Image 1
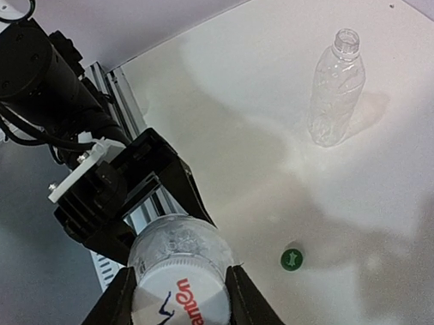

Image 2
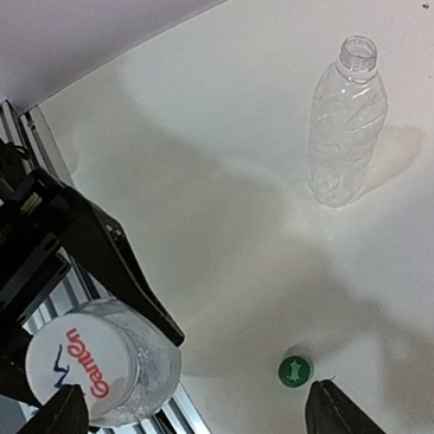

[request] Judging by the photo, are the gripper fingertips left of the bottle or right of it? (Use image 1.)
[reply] left
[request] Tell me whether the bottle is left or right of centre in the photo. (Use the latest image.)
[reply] right
